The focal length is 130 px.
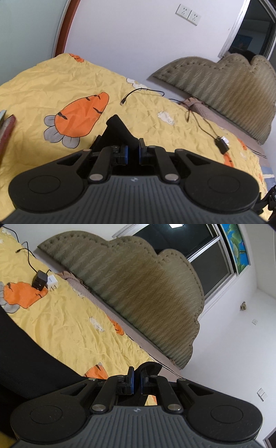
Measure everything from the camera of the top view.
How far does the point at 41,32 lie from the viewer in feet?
1.838

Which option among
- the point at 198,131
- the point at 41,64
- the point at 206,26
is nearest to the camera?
the point at 41,64

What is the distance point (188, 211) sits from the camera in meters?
0.034

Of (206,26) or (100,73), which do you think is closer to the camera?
(100,73)

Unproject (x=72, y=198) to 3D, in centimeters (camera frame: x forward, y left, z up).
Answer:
(4.0, 2.6, -3.8)

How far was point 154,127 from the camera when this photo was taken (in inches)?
15.06

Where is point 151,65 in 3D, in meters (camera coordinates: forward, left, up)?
(0.903, -0.128, 0.318)

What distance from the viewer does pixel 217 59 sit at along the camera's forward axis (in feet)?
2.652

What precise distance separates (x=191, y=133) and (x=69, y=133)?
1.364 ft

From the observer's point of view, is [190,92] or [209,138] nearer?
[209,138]

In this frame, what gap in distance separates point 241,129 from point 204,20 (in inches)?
48.66

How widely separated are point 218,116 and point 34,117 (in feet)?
4.203

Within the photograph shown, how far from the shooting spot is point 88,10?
0.687 m

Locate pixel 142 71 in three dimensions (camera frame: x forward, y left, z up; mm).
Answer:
(932, -70, 285)

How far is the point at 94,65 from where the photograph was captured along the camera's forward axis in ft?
1.765

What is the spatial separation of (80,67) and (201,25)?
33.75 inches

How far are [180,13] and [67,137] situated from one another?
95.8 cm

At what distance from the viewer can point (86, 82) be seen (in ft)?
1.337

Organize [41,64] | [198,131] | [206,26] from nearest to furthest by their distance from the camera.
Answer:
[41,64] → [198,131] → [206,26]

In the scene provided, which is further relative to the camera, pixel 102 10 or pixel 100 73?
pixel 102 10

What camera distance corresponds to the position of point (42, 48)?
665 mm

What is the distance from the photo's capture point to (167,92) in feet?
3.288

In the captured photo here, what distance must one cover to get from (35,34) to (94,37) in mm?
440
